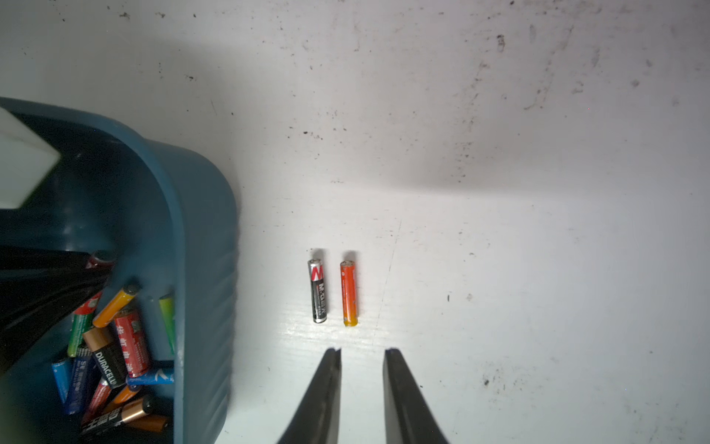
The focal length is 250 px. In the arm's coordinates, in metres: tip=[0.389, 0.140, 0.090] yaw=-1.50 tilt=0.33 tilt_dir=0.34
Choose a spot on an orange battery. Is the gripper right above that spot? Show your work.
Orange battery: pixel (346, 265)
Spot straight below the gripper: (366, 279)
Offset right in the picture ≈ -0.013 m
Offset up in the picture ≈ 0.012 m
Picture right, in the arm's axes = (cos(yaw), sin(yaw)) = (cos(-1.50), sin(-1.50)) = (0.071, -0.997)
Picture up, in the arm's axes = (-sin(yaw), cos(yaw)) = (0.997, 0.071)
Move = offset right × picture right + offset up × picture up = -0.013 × (0.071, -0.997) + 0.012 × (0.997, 0.071) = (0.011, 0.014) m
Target = tip + move = (0.389, 0.140) + (0.011, 0.014) = (0.400, 0.154) m
Length of the move = √(0.011² + 0.014²) = 0.018 m
Lined up (within 0.02 m)? 0.018 < 0.02, so yes
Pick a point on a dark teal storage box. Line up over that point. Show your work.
Dark teal storage box: pixel (134, 196)
Spot straight below the gripper: (366, 279)
Offset right in the picture ≈ -0.172 m
Offset up in the picture ≈ 0.054 m
Picture right, in the arm's axes = (cos(yaw), sin(yaw)) = (cos(-1.50), sin(-1.50)) = (0.071, -0.997)
Picture up, in the arm's axes = (-sin(yaw), cos(yaw)) = (0.997, 0.071)
Move = offset right × picture right + offset up × picture up = -0.172 × (0.071, -0.997) + 0.054 × (0.997, 0.071) = (0.042, 0.175) m
Target = tip + move = (0.389, 0.140) + (0.042, 0.175) = (0.431, 0.315) m
Length of the move = √(0.042² + 0.175²) = 0.180 m
Already lined up (within 0.02 m)? 0.180 ≥ 0.02, so no
